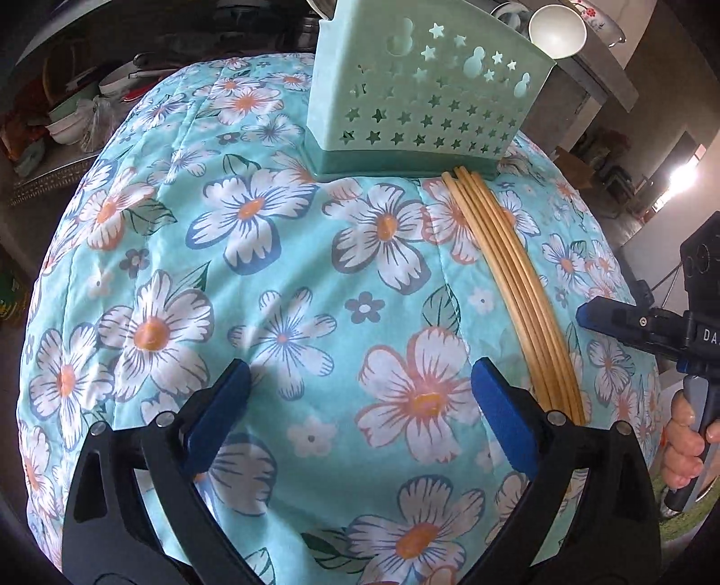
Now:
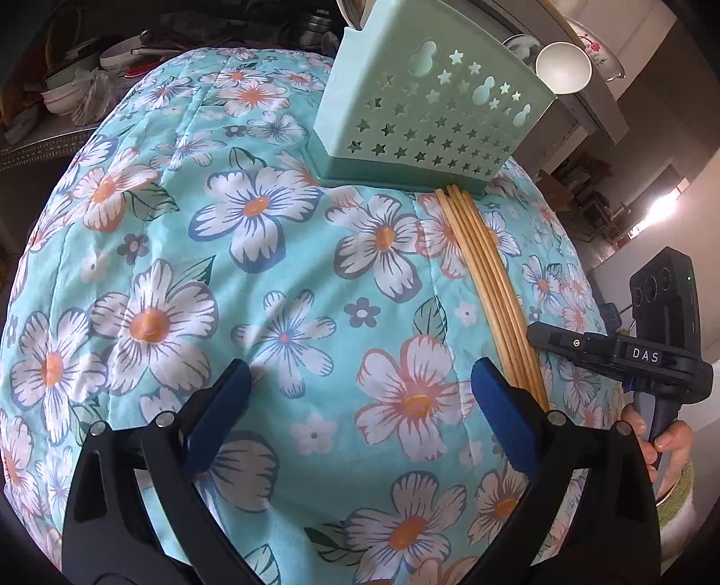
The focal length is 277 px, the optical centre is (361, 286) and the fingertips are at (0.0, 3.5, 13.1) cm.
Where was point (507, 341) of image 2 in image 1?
[529, 328]
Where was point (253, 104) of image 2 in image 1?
[247, 110]
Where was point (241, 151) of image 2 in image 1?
[234, 157]
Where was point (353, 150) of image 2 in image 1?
[346, 140]
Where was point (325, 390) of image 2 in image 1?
[325, 390]
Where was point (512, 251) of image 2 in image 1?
[530, 230]
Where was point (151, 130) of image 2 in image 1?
[148, 149]
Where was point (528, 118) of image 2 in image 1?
[529, 87]
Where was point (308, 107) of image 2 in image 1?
[302, 106]
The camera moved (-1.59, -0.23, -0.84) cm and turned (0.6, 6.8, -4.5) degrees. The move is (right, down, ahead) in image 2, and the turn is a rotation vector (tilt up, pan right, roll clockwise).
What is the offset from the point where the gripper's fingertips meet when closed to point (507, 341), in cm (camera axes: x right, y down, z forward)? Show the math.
In image 1: (529, 328)
Lens distortion: too large to triangulate
Depth by eye ≈ 16.7 cm
Right of the camera ≈ 9.9 cm
Down from the camera ≈ 3.7 cm
From the fingertips = (right, down, depth) - fingertips = (9.9, 3.7, 16.7) - (0.0, 3.5, 13.1) = (9.9, 0.2, 3.6) cm
Would closing now pinch that exact spot? no
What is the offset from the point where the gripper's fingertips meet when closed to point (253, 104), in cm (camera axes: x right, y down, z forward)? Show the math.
In image 1: (247, 110)
Lens distortion: noticeable, but triangulation still works here
With the camera's turn undone = (247, 110) rotated by (-0.6, -6.8, 4.5) degrees = (223, 94)
Shift in x = 223 - 253 = -30 px
Pixels from centre = 223 - 361 = -138 px
Depth = (focal length × move right - pixels from centre × move ahead) / shift = (277 × (-1.59) - (-138) × (-0.84)) / (-30) = (-440.43 - 115.92) / (-30) = -556.35 / (-30) = 18.5 cm
Right of the camera ≈ -9.2 cm
Down from the camera ≈ -15.5 cm
From the fingertips = (right, down, depth) - fingertips = (-9.2, -15.5, 18.5) - (0.0, 3.5, 13.1) = (-9.2, -19.0, 5.4) cm
Would closing now pinch that exact spot? no
